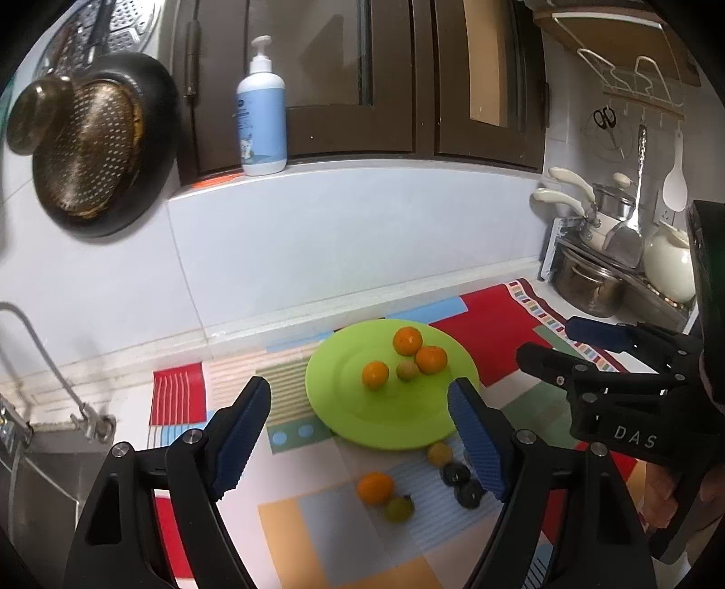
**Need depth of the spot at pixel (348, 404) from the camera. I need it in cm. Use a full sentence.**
The camera sees the spot at pixel (348, 404) at a depth of 31.2 centimetres.

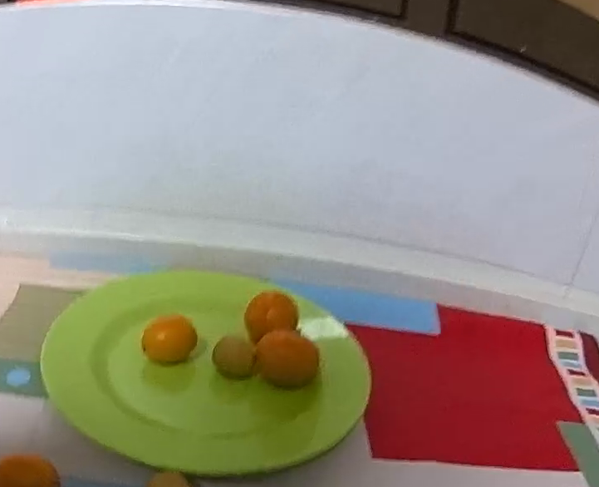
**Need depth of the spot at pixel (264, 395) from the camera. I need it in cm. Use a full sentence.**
The camera sees the spot at pixel (264, 395) at a depth of 31.5 centimetres.

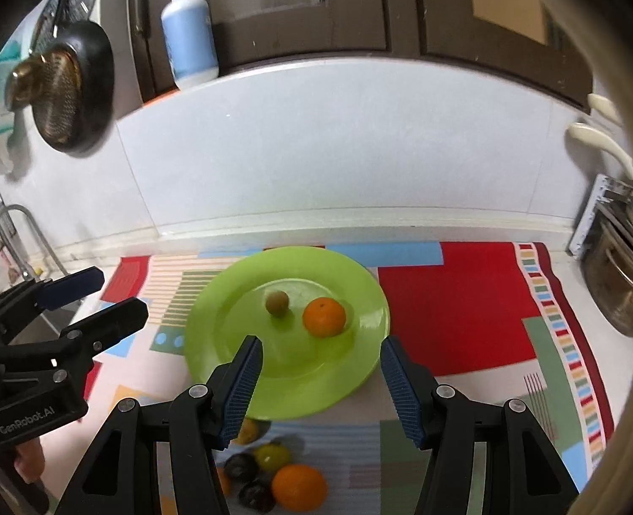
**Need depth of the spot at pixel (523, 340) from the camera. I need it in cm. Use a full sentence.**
The camera sees the spot at pixel (523, 340) at a depth of 21.2 centimetres.

